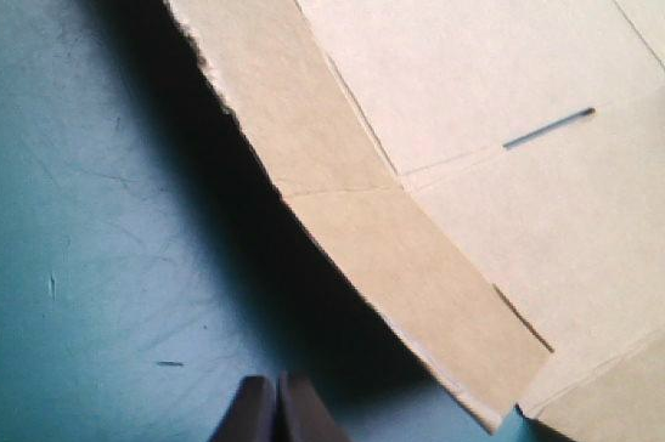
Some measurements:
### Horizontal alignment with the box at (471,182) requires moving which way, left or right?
right

